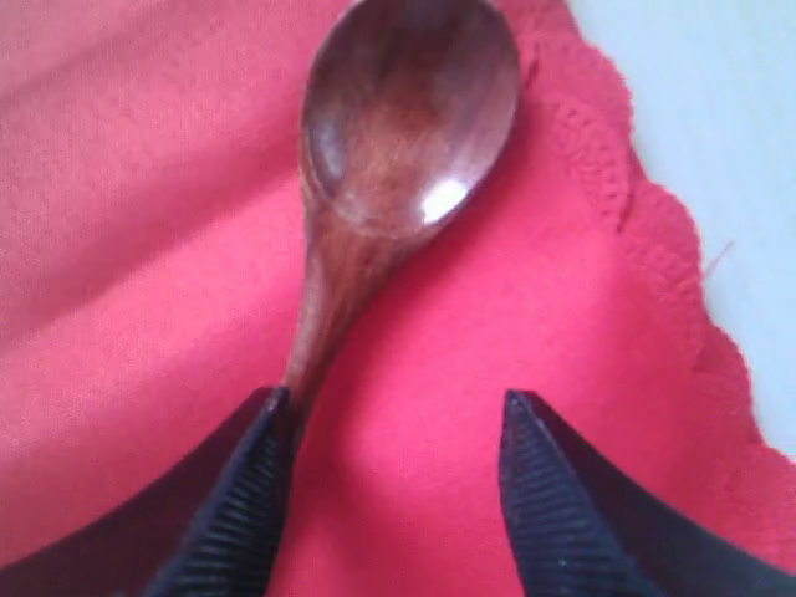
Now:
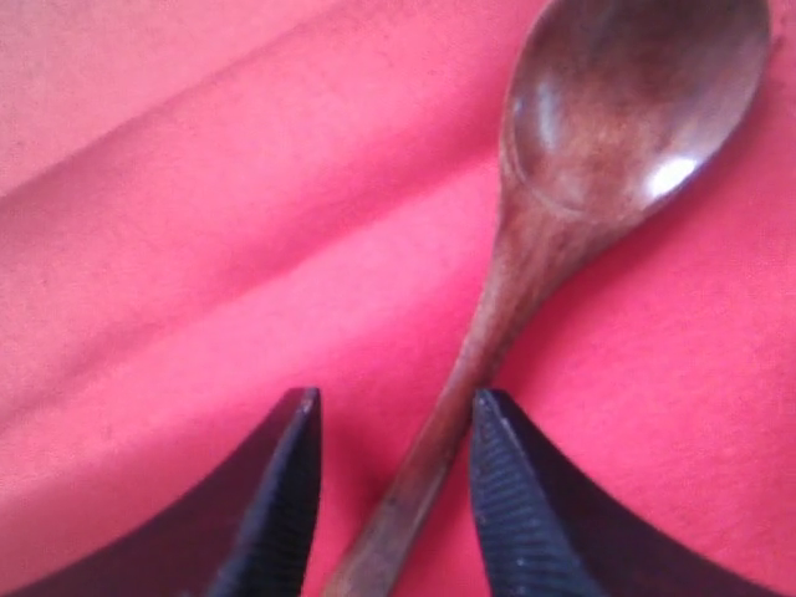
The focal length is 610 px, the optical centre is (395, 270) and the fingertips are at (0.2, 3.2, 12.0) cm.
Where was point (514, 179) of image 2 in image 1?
[317, 201]
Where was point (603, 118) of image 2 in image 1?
[395, 141]
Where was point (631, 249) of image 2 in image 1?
[430, 259]
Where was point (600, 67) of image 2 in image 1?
[385, 95]
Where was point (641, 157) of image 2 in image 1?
[431, 174]
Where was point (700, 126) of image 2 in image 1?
[477, 143]
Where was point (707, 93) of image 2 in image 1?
[479, 114]
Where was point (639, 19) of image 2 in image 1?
[412, 50]
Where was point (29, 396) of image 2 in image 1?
out of view
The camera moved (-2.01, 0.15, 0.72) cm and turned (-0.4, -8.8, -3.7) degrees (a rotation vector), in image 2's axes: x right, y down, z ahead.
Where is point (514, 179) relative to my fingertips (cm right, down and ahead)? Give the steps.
Match in image 1: (317, 201)
Lens distortion: small
With the camera's turn undone = (317, 201) rotated by (0.4, 8.8, 3.7) degrees = (416, 195)
Parallax in x = 416 - 514 = -98 px
Pixels from centre = 416 - 395 = 21 px
Depth = (focal length × move right - pixels from centre × move ahead) / parallax = (610 × (-2.01) - 21 × 0.72) / (-98) = (-1226.1 - 15.12) / (-98) = -1241.22 / (-98) = 12.7 cm
Right of the camera = (x - centre x) × depth / focal length = (514 - 395) × 12.7 / 610 = 2.5 cm
Down from the camera = (y - centre y) × depth / focal length = (179 - 270) × 12.7 / 610 = -1.9 cm
From the fingertips = (right, down, depth) - fingertips = (2.5, -1.9, 12.7) - (0.2, 3.2, 12.0) = (2.3, -5.1, 0.7) cm
Between the fingers? no
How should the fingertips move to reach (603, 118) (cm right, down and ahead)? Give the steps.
Match in image 1: (395, 141)
Lens distortion: small
With the camera's turn undone = (395, 141) rotated by (0.4, 8.8, 3.7) degrees = (498, 138)
Parallax in x = 498 - 603 = -105 px
Pixels from centre = 498 - 395 = 103 px
Depth = (focal length × move right - pixels from centre × move ahead) / parallax = (610 × (-2.01) - 103 × 0.72) / (-105) = (-1226.1 - 74.16) / (-105) = -1300.26 / (-105) = 12.4 cm
Right of the camera = (x - centre x) × depth / focal length = (603 - 395) × 12.4 / 610 = 4.2 cm
Down from the camera = (y - centre y) × depth / focal length = (118 - 270) × 12.4 / 610 = -3.1 cm
From the fingertips = (right, down, depth) - fingertips = (4.2, -3.1, 12.4) - (0.2, 3.2, 12.0) = (4.0, -6.3, 0.4) cm
Between the fingers? no
